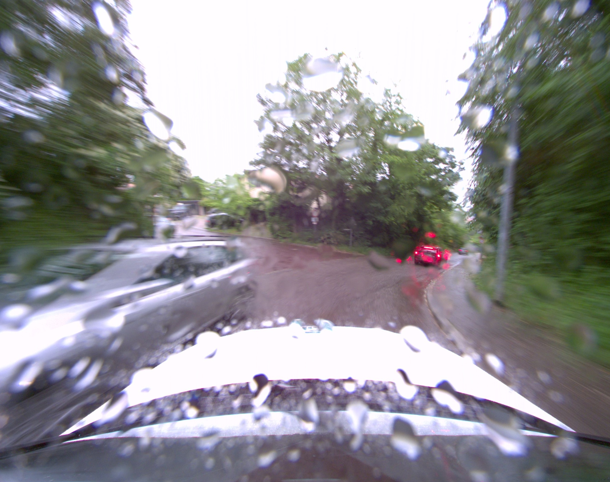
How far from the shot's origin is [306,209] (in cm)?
1986

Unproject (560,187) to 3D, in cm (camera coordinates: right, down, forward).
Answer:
(514, -105, 466)

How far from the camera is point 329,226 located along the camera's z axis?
18.9 meters

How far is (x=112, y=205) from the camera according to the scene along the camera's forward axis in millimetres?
9599

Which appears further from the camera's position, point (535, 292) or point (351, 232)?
point (351, 232)

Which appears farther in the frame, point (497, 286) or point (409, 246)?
point (409, 246)

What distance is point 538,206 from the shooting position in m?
4.66

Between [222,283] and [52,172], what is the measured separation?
25.9ft

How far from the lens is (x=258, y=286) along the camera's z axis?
4.62m

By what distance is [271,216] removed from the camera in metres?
19.8

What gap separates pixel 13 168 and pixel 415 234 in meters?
32.5

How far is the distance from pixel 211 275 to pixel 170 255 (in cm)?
66

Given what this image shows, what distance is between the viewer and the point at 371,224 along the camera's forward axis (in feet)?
61.8

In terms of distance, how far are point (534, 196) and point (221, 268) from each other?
23.5 ft

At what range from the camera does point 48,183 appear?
7.63m

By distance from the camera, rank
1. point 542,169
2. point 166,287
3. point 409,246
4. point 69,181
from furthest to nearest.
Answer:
point 409,246 > point 69,181 > point 542,169 > point 166,287

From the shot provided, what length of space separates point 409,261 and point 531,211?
536 inches

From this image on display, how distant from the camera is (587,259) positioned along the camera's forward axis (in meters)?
4.26

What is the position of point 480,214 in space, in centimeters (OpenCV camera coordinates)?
(884, -127, 1179)

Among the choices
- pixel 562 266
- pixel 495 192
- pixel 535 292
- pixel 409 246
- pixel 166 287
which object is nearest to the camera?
pixel 166 287

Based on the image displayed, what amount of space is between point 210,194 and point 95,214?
13.4m

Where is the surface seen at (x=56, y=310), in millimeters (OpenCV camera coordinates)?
(-2038, 558, 1836)

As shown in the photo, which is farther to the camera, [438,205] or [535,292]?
[438,205]
